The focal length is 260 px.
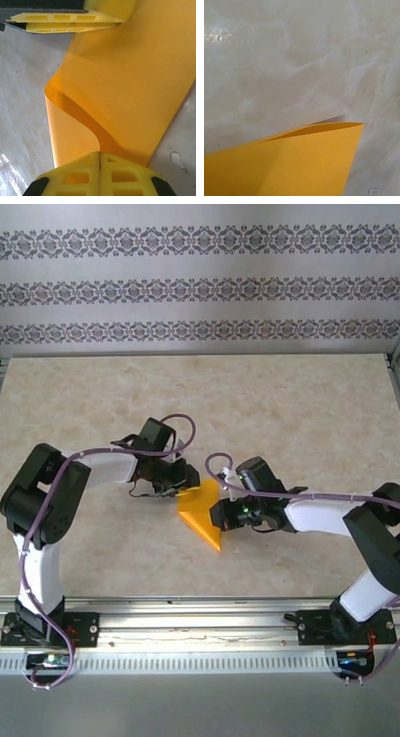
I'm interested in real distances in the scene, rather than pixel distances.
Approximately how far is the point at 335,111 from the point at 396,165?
12.1cm

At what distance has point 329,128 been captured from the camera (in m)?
0.115

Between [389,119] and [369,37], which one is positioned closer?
[369,37]

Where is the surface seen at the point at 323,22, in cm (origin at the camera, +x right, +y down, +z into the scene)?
(0.7, -2.6, 9.5)

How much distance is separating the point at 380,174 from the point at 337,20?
0.130 metres

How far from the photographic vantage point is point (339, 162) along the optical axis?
0.426 ft

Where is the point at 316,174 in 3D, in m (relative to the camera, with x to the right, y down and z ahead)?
(0.006, 0.035, 0.118)

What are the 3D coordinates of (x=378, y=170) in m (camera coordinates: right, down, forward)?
(0.052, 0.050, 0.184)

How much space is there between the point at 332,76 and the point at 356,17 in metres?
0.025

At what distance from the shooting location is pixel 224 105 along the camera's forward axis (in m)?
0.072

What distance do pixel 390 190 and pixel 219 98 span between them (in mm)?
196

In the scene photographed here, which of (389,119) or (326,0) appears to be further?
(389,119)

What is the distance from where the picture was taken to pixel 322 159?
117mm

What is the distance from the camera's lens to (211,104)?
0.068 meters

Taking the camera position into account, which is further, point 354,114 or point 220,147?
point 354,114

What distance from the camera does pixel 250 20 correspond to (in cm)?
7.1

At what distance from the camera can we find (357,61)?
120 mm

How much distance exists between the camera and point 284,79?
0.288 ft

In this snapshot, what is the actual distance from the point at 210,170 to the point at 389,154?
149 mm

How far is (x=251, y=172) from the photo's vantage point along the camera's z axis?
86 millimetres

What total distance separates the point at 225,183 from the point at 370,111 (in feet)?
0.303

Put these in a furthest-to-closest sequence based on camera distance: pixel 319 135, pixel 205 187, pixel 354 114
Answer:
pixel 354 114 > pixel 319 135 > pixel 205 187

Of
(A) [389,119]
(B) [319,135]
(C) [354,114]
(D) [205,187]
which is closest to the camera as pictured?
(D) [205,187]
